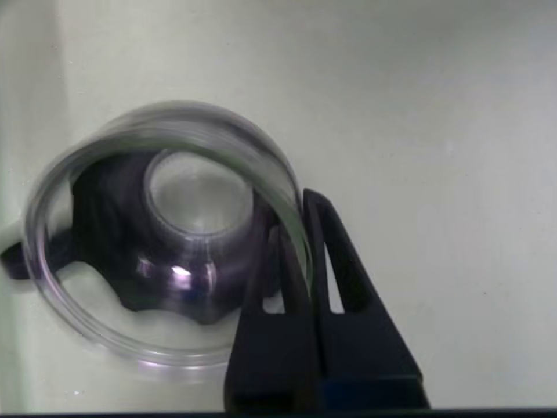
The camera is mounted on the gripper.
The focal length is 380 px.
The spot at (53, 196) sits 0.153 metres from the camera.
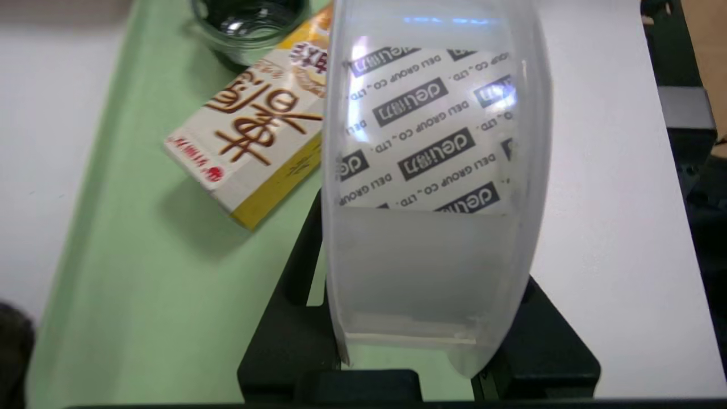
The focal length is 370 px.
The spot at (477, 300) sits 0.071 metres from the camera.
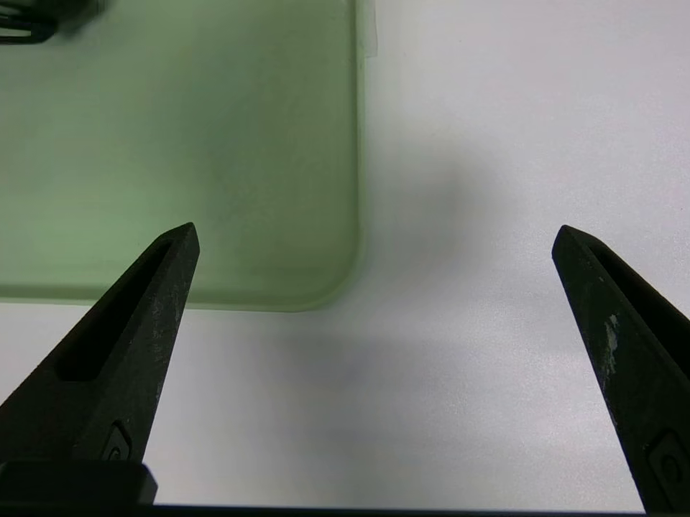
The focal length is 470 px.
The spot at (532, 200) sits 0.197 metres from the camera.
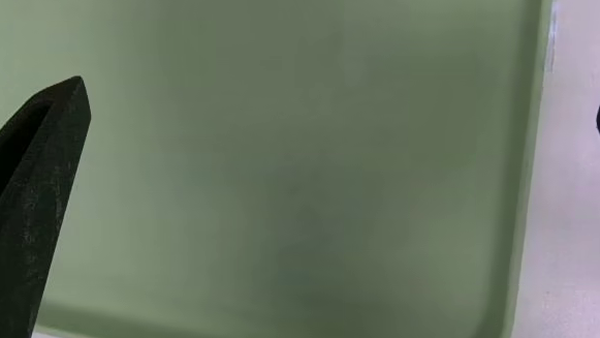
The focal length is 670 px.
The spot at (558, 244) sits 0.214 metres from the camera.
